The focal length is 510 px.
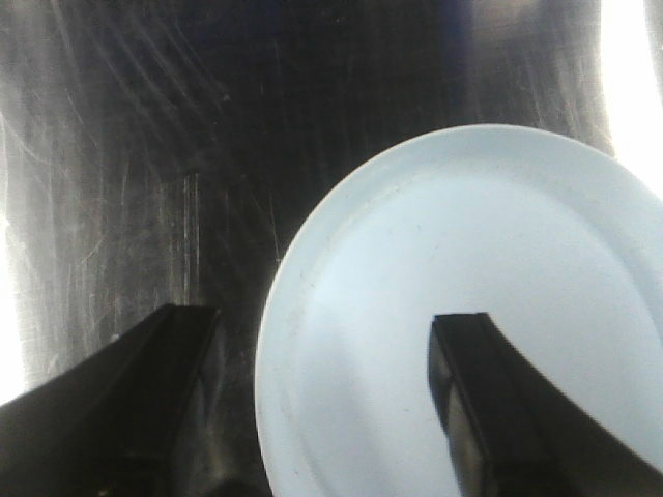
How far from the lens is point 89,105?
0.205 metres

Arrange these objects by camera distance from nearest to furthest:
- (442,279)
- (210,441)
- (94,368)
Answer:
1. (94,368)
2. (210,441)
3. (442,279)

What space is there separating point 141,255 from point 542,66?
19.6cm

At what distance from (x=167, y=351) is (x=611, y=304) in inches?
7.48

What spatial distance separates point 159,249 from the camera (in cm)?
19.4

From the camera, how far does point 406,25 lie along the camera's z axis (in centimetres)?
23.3

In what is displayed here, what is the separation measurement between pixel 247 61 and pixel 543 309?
15.9 cm

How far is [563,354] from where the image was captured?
0.690ft

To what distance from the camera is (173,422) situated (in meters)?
0.079

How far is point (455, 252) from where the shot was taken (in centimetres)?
21.1

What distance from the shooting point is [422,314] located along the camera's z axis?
203 mm

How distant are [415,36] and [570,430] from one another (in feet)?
0.641

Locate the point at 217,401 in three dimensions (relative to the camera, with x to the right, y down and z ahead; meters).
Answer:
(-0.036, 0.063, 0.186)

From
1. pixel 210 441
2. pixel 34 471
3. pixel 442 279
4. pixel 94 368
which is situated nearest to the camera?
pixel 34 471

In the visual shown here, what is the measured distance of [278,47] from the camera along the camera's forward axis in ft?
0.731

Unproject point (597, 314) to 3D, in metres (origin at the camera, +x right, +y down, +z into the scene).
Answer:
(0.114, 0.037, 0.212)

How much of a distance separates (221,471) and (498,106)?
18.5 centimetres

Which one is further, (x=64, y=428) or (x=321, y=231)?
(x=321, y=231)

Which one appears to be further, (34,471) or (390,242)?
(390,242)

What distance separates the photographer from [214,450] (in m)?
0.180

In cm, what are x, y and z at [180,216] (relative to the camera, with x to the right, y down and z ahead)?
(-5.2, -0.3, 19.9)
